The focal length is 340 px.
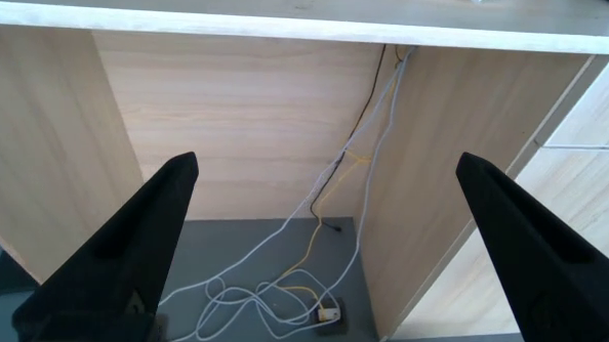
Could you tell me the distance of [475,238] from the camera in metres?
0.61

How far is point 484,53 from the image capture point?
56.9 centimetres

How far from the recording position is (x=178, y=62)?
0.83 meters

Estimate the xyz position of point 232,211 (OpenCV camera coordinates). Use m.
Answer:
(-0.253, 0.149, 1.227)

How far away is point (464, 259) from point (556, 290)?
0.65m

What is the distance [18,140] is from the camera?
1.827 ft

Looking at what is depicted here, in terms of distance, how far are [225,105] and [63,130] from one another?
37.3 centimetres

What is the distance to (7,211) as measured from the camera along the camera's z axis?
540 millimetres

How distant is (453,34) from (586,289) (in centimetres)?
30.3

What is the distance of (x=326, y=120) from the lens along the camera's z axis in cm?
98.1

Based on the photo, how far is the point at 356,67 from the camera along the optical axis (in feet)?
2.86

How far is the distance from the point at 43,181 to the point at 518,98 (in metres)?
0.79

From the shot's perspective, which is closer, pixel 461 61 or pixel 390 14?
pixel 390 14

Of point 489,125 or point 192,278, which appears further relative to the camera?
point 192,278

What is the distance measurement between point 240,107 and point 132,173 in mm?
367

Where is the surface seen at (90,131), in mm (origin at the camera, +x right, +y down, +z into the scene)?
(-467, -86, 762)

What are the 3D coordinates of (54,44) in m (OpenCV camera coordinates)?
(-0.461, -0.234, 0.647)

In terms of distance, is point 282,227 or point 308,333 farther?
point 282,227

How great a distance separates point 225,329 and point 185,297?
16.2 cm

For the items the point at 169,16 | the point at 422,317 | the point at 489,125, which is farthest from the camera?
the point at 422,317

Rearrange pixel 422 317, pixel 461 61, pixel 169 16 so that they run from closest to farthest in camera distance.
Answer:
pixel 169 16 → pixel 461 61 → pixel 422 317

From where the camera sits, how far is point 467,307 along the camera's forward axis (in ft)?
2.75

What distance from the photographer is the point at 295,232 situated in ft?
4.05
